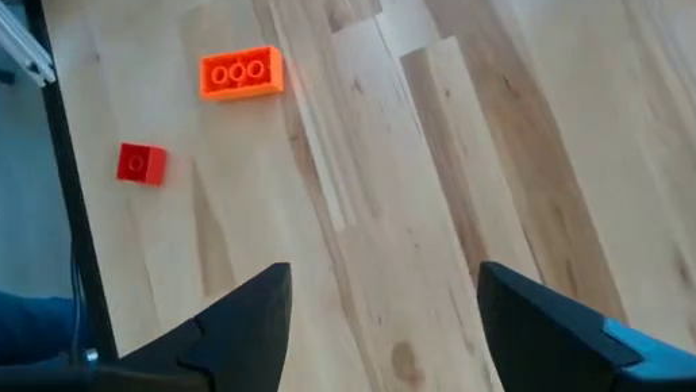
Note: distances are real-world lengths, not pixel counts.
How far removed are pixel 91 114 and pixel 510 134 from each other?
37.4cm

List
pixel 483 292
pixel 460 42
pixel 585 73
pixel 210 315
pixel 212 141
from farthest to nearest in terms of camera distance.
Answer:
pixel 212 141 > pixel 460 42 > pixel 585 73 > pixel 483 292 > pixel 210 315

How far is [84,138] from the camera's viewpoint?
0.415 meters

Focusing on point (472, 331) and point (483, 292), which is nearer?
point (483, 292)

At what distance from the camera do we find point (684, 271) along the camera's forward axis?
0.278 m

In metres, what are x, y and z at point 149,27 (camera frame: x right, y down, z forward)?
(-0.183, -0.154, 0.404)

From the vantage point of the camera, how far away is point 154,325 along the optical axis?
1.245ft

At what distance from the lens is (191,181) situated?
0.380 meters

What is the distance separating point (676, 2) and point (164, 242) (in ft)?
1.395

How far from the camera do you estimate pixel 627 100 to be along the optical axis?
295 millimetres

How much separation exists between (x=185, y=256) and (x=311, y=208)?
0.398ft

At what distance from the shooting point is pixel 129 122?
1.321 ft

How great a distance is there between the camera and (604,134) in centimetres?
29.7

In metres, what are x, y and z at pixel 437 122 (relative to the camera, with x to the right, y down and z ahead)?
(0.066, -0.055, 0.328)

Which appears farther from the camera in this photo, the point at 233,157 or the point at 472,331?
the point at 233,157

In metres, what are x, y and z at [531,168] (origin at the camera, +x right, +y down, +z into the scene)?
(0.129, -0.019, 0.308)

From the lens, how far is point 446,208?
0.322 metres

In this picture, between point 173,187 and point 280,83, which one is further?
point 173,187

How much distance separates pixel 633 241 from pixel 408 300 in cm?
15.5

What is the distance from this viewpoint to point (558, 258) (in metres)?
0.299

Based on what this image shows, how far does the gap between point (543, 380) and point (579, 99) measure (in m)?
0.277

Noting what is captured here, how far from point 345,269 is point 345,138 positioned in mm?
102

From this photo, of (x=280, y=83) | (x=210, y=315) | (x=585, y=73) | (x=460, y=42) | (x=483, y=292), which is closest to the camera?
(x=210, y=315)
